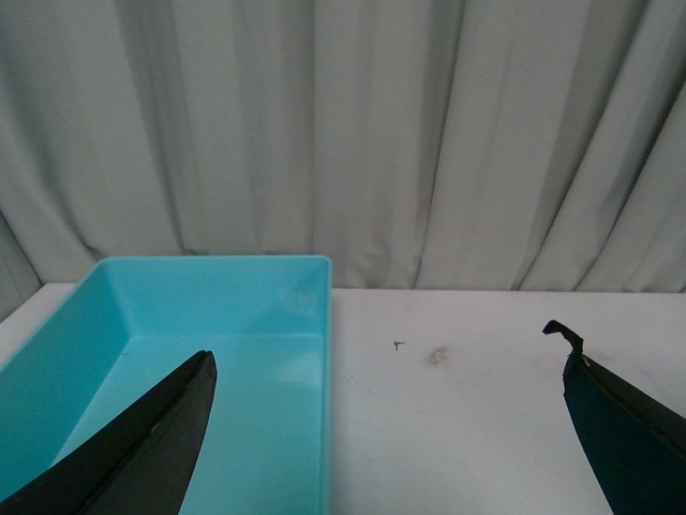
Distance from the fingertips to the turquoise bin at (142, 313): 44.1 cm.
